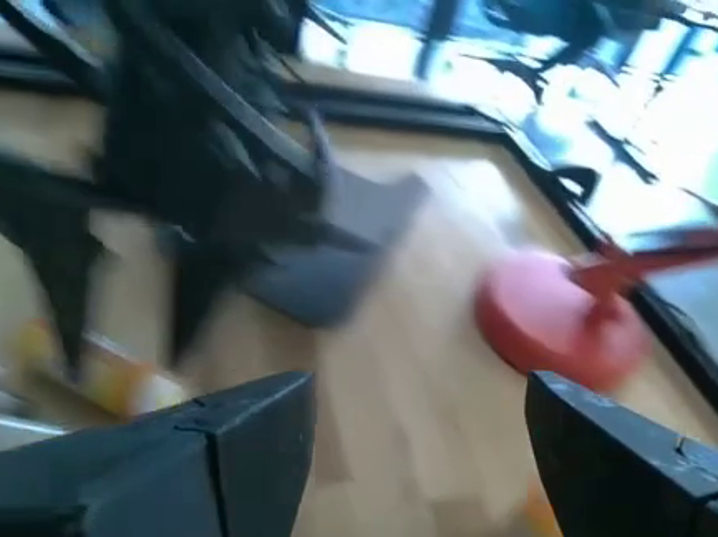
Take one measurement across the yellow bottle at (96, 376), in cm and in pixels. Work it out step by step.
Real size: about 3.5 cm
Edge pixels: (86, 398), (112, 343)
Size in pixels = sqrt((112 - 86)^2 + (398 - 343)^2) = 61 px
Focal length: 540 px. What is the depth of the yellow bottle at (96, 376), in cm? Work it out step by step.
Distance = focal length * real size / size in pixels = 540 * 3.5 / 61 = 31.0 cm
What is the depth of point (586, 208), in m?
0.617
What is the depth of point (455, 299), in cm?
46.9
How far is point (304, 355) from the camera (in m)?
0.381
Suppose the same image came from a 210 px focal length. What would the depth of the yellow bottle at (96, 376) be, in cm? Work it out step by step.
Distance = focal length * real size / size in pixels = 210 * 3.5 / 61 = 12.0 cm
